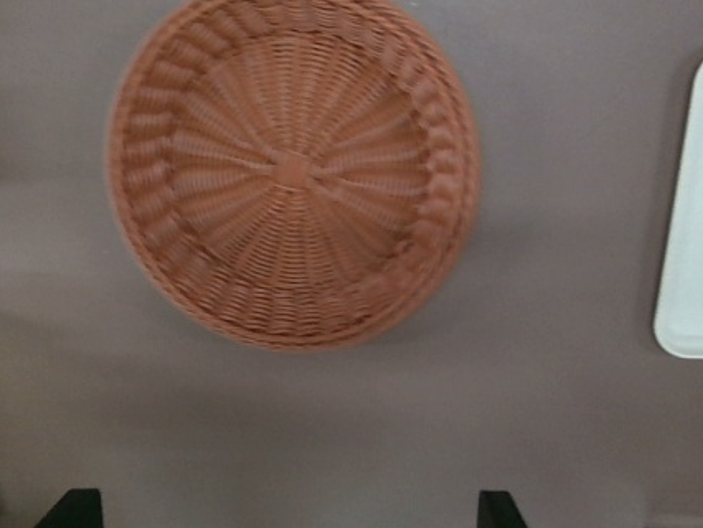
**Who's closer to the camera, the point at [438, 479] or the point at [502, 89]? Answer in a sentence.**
The point at [502, 89] is the nearer one.

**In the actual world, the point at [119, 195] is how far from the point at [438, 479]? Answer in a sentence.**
My estimate is 0.399 m.

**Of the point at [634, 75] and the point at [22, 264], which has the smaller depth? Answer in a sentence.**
That would be the point at [634, 75].

